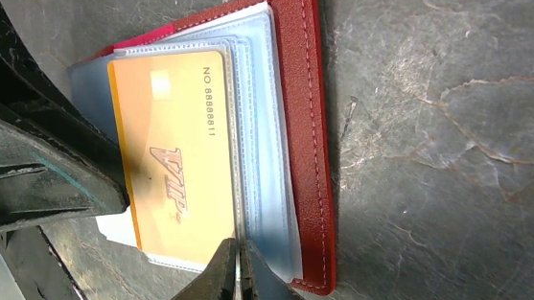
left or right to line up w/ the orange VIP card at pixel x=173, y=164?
With the gripper as reference, the orange VIP card at pixel x=173, y=164 sits to the left.
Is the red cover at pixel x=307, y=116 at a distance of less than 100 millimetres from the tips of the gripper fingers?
Yes
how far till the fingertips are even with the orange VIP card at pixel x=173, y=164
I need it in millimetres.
Moving straight along its axis, the tool tip reaches the level of the orange VIP card at pixel x=173, y=164 after 30 millimetres.
